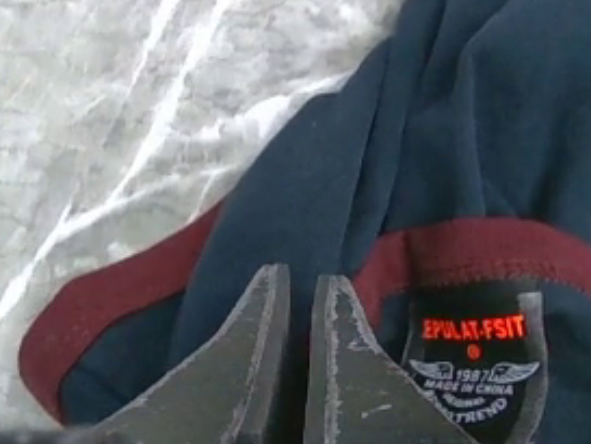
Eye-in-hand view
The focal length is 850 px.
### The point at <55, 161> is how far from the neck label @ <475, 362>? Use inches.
About 4.4 inches

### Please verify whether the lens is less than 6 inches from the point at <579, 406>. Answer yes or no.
No

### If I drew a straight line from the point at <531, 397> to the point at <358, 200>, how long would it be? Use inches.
About 2.4 inches

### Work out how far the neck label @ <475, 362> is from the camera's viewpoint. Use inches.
About 7.5 inches

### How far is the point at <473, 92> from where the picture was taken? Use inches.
About 8.3 inches

